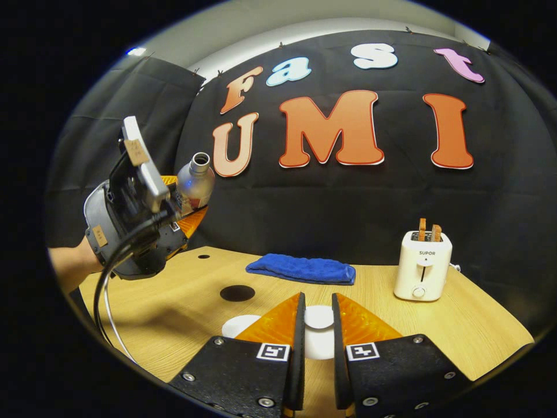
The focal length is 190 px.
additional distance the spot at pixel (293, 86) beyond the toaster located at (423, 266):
40 cm
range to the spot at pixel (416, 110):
39 cm
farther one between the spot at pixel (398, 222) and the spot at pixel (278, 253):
The spot at pixel (278, 253)
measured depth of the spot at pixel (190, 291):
46 cm
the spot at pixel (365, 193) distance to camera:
54 cm
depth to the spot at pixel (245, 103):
84 cm
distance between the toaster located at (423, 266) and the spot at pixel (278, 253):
56 cm
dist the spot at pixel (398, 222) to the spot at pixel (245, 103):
96 cm
